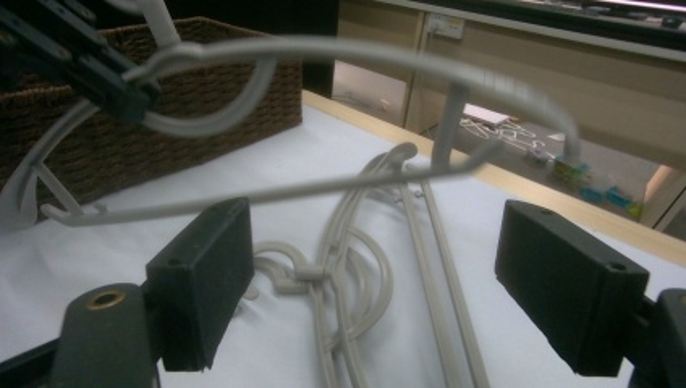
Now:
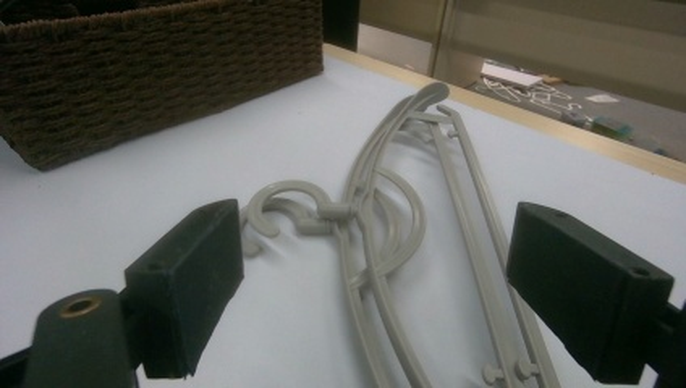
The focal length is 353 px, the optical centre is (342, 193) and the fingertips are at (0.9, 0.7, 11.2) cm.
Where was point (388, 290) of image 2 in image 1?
[357, 353]
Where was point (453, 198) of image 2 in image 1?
[418, 255]
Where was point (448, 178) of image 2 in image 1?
[414, 236]
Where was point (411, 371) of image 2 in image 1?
out of view
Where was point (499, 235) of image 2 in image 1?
[457, 295]
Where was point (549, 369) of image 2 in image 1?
out of view
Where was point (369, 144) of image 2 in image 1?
[343, 201]
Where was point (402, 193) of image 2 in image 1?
[371, 252]
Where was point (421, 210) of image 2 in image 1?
[389, 271]
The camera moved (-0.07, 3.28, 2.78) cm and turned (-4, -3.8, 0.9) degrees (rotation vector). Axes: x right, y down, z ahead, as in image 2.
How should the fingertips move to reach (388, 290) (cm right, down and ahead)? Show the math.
Match in image 1: (357, 353)
Lens distortion: small
Corrected for the turn = (357, 353) rotated by (4, 3.8, -0.9) degrees = (382, 324)
Parallax in y = 324 − 290 = 34 px
Pixels from centre = 324 − 193 = 131 px
Depth = (focal length × move down − pixels from centre × move ahead) ÷ parallax = (353 × 3.28 − 131 × 2.78) ÷ 34 = (1157.84 − 364.18) ÷ 34 = 793.66 ÷ 34 = 23.3 cm
Right of the camera = (x − centre x) × depth ÷ focal length = (388 − 342) × 23.3 ÷ 353 = 3.0 cm
Down from the camera = (y − centre y) × depth ÷ focal length = (290 − 193) × 23.3 ÷ 353 = 6.4 cm
Offset = (right, down, depth) − fingertips = (3.0, 6.4, 23.3) − (0.9, 0.7, 11.2) = (2.1, 5.7, 12.1) cm
Between the fingers? no
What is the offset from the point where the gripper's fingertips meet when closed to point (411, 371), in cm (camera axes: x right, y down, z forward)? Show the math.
Match in image 1: out of view, so can't triangulate
Depth by eye ≈ 19.5 cm
Right of the camera = (x − centre x) × depth ÷ focal length = (411 − 342) × 19.5 ÷ 353 = 3.8 cm
Down from the camera = (y − centre y) × depth ÷ focal length = (371 − 193) × 19.5 ÷ 353 = 9.8 cm
Offset = (right, down, depth) − fingertips = (3.8, 9.8, 19.5) − (0.9, 0.7, 11.2) = (2.9, 9.1, 8.3) cm
Between the fingers? no
